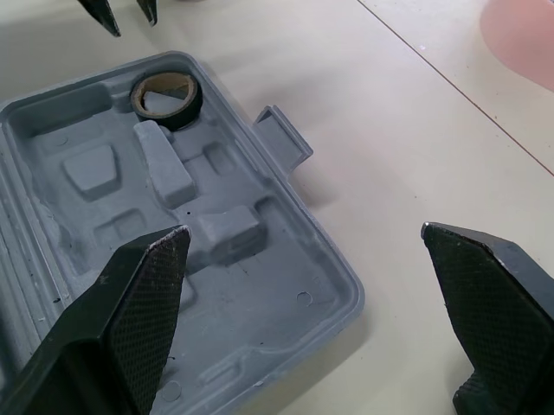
Camera-to-pixel x=68, y=99 range in centimetres? Tell me briefly. -> 20.3 centimetres.
depth from camera for pixel x=508, y=65
Give it in centimetres. Answer in a sentence. -> I'd estimate 29.4 centimetres.
how far away is pixel x=254, y=66 from the camera in this shot
Give it in centimetres. Answer in a sentence. -> The camera is 25.3 centimetres from pixel x=254, y=66.
Can you tell me whether pixel x=71, y=310 or pixel x=446, y=156 is closer to the camera? Answer in a sentence. -> Pixel x=71, y=310 is nearer.
I'd like the distance from the camera to pixel x=17, y=269. Give it in centimetres. Tell me briefly. -> Maybe 15.3 centimetres.
what is distance of pixel x=164, y=222 to the camera
Give it in centimetres. Answer in a sentence. -> The depth is 18.2 centimetres.
